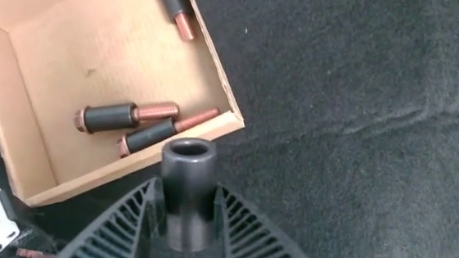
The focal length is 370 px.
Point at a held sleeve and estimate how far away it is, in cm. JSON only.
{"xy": [188, 217], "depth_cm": 12.7}
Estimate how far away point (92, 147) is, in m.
0.276
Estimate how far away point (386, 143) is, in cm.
22.8
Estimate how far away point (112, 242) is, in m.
0.101
